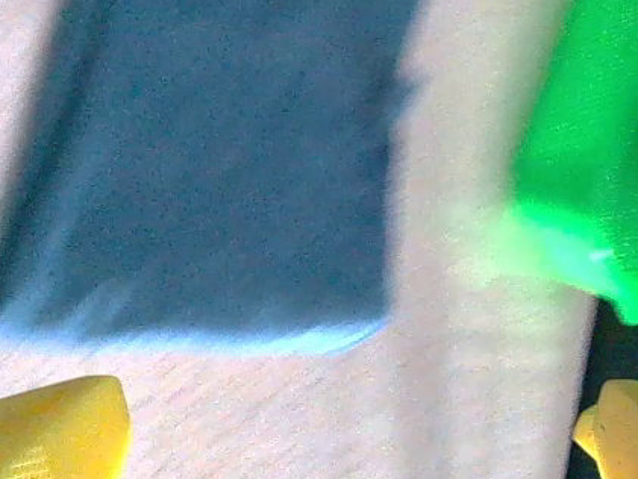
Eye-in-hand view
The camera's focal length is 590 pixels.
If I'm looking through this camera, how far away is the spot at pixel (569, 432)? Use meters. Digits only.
0.769
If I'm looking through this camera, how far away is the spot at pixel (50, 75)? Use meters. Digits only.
0.228
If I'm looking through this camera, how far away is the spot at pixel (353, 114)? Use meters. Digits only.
0.346
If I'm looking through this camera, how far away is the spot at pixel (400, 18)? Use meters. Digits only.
0.371
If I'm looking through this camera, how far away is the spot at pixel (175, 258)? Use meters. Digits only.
0.258
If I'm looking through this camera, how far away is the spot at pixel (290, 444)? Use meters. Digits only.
0.368
